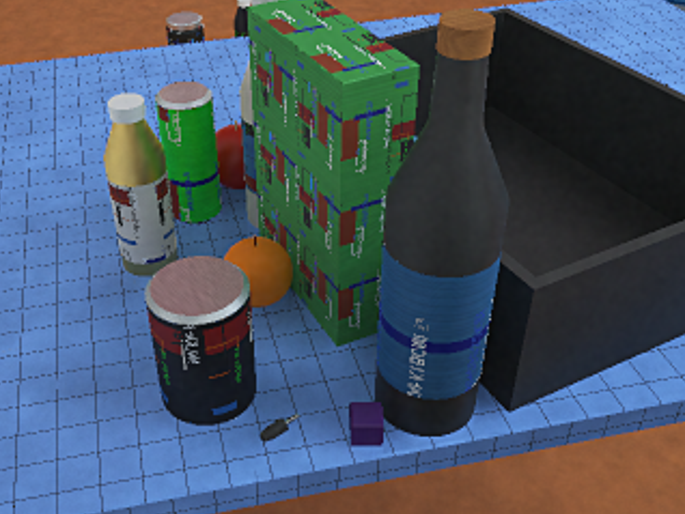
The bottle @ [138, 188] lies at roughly 0.70 metres from the camera.
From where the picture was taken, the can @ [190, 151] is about 0.77 metres away.
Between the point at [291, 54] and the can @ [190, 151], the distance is 0.20 metres.
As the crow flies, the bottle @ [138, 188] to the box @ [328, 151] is 0.19 metres.
